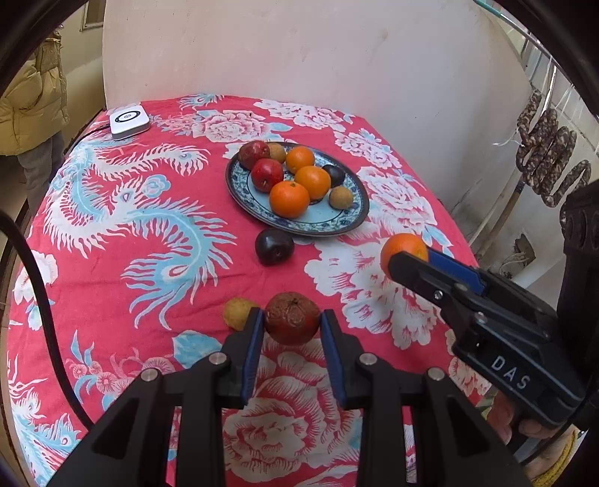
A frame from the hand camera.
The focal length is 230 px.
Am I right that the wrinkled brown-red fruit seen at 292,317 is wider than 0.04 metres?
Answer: no
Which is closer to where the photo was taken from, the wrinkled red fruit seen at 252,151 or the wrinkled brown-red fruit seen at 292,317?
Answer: wrinkled brown-red fruit
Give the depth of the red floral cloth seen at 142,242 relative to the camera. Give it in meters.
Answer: 0.156
